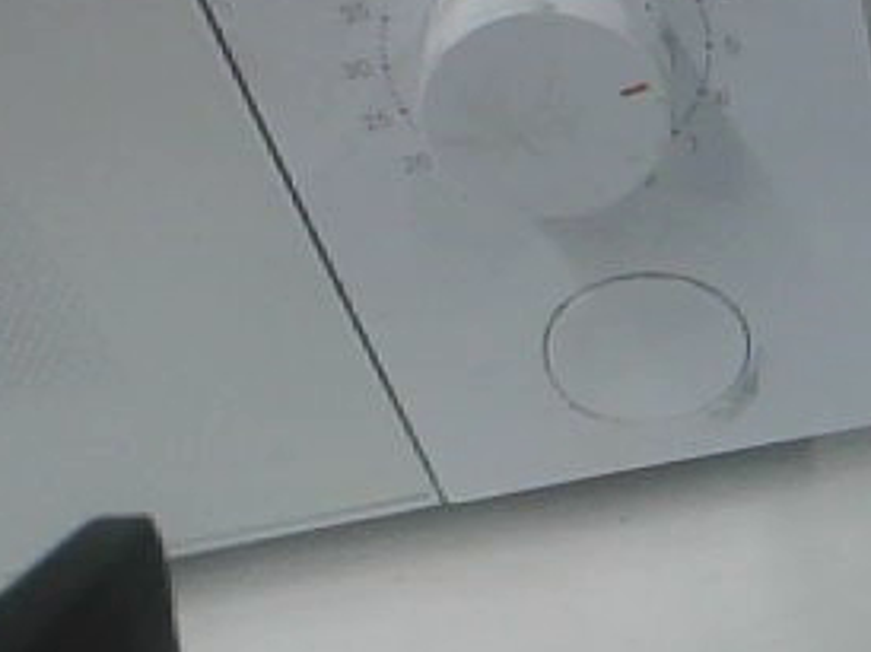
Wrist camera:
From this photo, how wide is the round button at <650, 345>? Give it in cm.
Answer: To grasp the round button at <650, 345>, the gripper must open about 3.5 centimetres.
